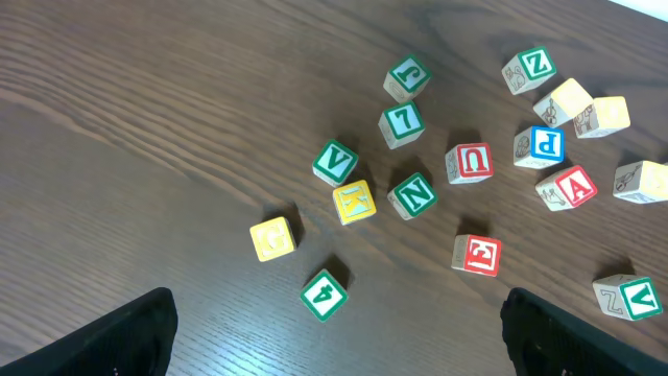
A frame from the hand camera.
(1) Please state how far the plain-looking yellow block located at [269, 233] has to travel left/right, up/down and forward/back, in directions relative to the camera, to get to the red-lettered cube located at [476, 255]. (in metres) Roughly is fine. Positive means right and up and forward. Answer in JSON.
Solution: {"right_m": 0.17, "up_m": -0.02, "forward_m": 0.00}
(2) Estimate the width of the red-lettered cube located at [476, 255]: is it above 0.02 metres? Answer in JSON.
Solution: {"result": true}
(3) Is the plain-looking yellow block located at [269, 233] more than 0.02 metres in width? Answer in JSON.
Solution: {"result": true}
